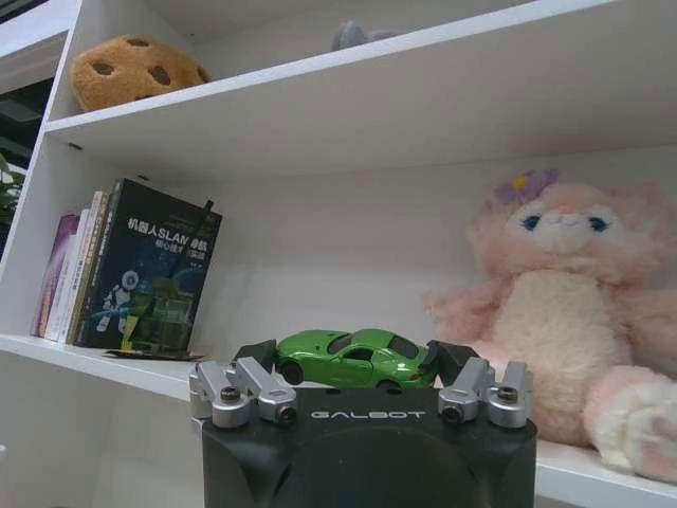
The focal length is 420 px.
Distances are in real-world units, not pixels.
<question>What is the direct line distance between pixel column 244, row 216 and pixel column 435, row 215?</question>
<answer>The straight-line distance between pixel column 244, row 216 and pixel column 435, row 215 is 0.347 m.</answer>
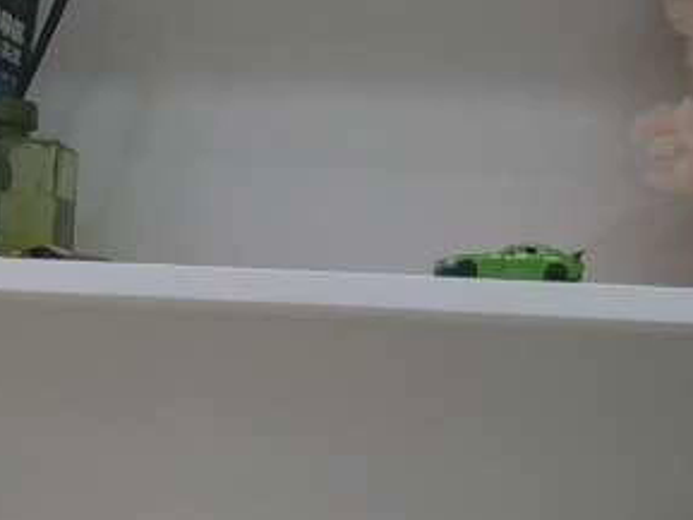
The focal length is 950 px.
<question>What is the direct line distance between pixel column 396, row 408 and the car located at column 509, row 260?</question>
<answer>The straight-line distance between pixel column 396, row 408 and the car located at column 509, row 260 is 0.223 m.</answer>
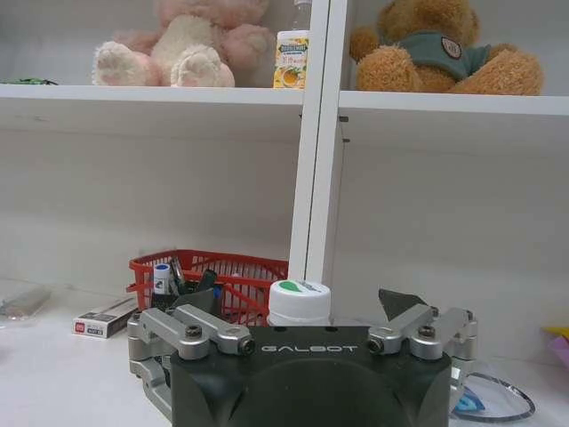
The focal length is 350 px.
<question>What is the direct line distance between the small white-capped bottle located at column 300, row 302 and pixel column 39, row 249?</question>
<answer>The straight-line distance between the small white-capped bottle located at column 300, row 302 and pixel column 39, row 249 is 0.772 m.</answer>
